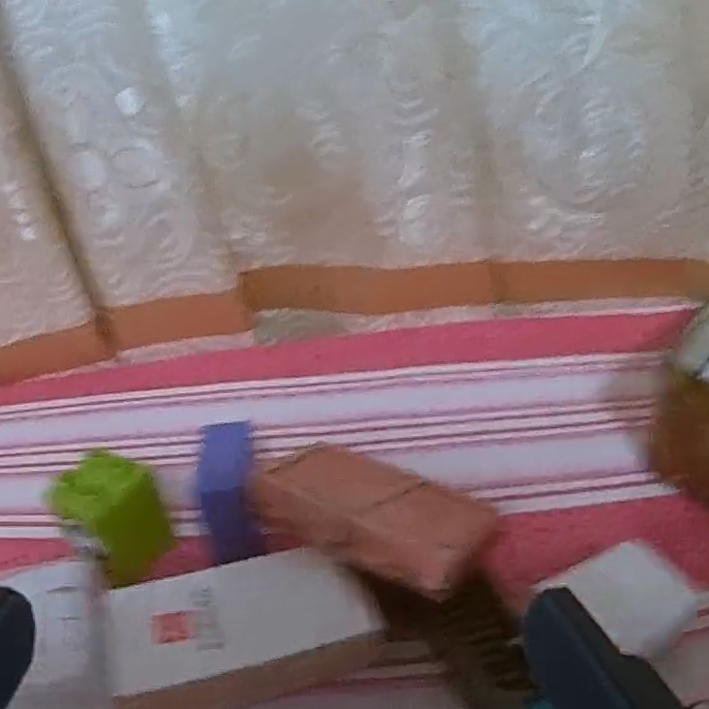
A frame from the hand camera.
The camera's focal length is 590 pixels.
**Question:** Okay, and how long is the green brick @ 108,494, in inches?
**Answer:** 1.8

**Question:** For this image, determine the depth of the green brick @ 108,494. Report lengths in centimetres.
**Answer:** 20.4

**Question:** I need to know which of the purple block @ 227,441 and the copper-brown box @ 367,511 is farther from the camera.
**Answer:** purple block

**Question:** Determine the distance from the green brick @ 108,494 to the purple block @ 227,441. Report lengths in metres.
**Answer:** 0.048

